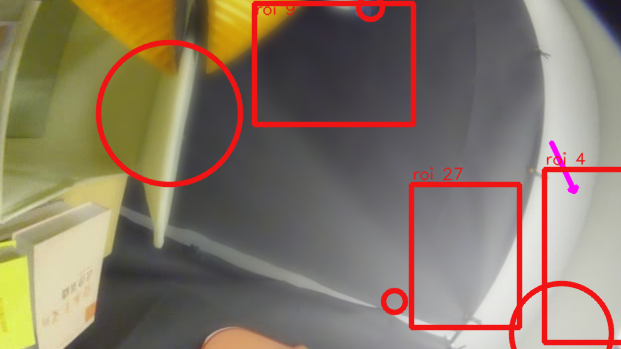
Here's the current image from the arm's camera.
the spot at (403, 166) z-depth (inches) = 43.8
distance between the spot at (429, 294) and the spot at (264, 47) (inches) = 48.6
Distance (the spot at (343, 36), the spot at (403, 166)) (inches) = 20.9
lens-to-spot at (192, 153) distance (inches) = 38.5
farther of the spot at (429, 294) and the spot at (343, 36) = spot at (429, 294)
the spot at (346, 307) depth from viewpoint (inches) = 44.6
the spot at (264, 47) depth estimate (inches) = 41.4
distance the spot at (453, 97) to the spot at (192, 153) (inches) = 36.4
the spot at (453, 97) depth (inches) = 41.1
